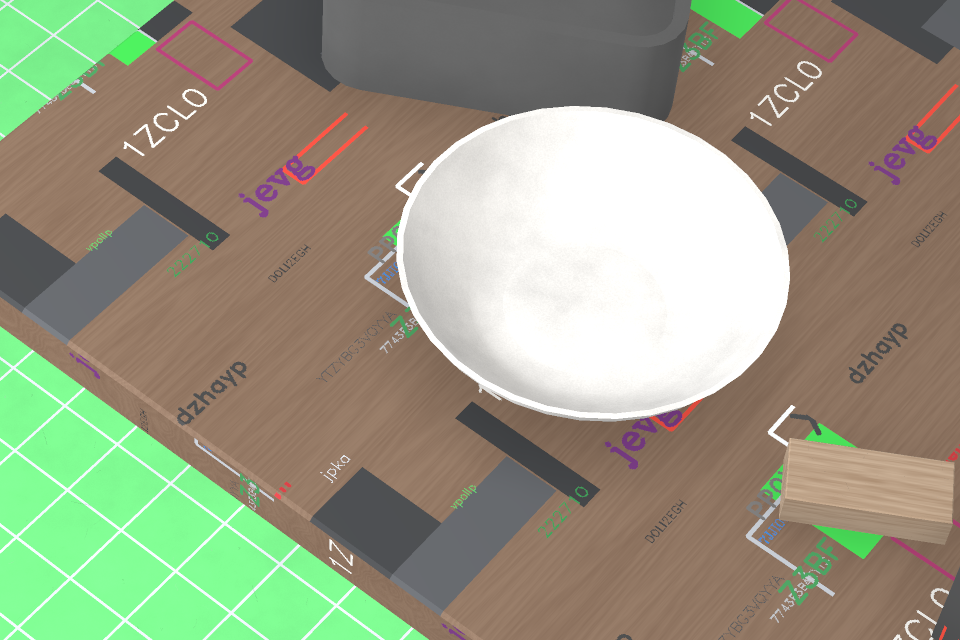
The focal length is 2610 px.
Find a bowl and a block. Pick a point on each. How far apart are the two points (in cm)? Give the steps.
Bowl: at (593, 263), depth ~ 125.9 cm
Block: at (867, 491), depth ~ 117.3 cm
Difference across the image ~ 15.8 cm
Depth difference = 125.9 - 117.3 = 8.6 cm
Distance = sqrt(difference across the image**2 + depth difference**2) = sqrt(15.8**2 + 8.6**2) = 18.0 cm
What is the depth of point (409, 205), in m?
1.220
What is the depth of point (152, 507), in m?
2.098
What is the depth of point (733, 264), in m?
1.243
